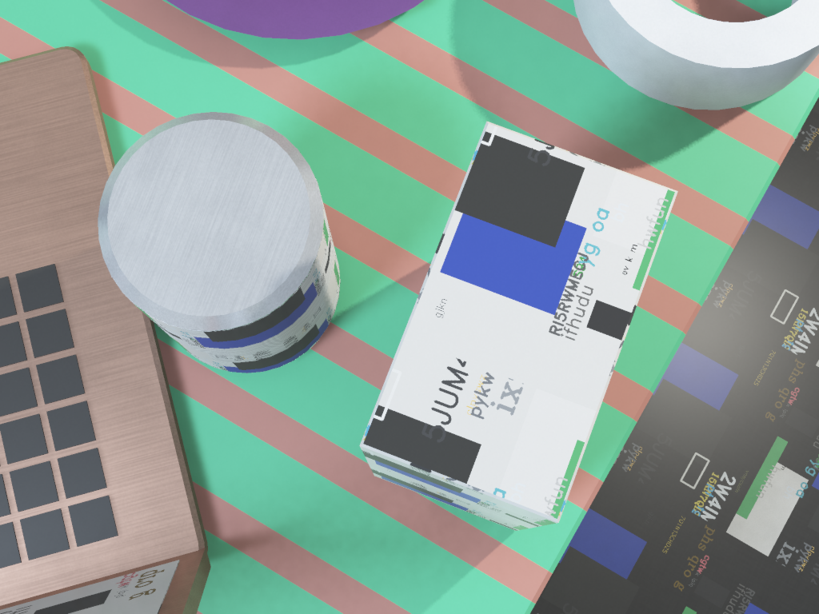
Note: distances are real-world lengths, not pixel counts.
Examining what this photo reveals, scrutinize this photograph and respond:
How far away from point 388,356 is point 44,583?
0.159 metres

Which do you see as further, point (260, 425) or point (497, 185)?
point (260, 425)

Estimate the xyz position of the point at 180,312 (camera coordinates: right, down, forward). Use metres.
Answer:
(-0.073, 0.002, 0.417)

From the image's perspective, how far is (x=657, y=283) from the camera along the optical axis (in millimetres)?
531

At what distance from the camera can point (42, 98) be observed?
53.3cm

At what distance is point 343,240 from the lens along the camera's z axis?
534 mm

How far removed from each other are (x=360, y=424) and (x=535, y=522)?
0.131 metres

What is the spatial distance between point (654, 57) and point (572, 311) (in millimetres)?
175

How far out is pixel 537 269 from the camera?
376 mm

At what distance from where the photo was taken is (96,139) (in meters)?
0.530

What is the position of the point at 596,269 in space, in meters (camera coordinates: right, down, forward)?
(0.054, -0.011, 0.376)

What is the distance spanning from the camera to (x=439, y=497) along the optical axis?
1.594ft

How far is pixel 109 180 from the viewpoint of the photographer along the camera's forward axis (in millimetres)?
428

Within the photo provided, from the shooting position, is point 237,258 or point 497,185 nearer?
point 497,185

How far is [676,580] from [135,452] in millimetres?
766

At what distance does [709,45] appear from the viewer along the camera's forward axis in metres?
0.499
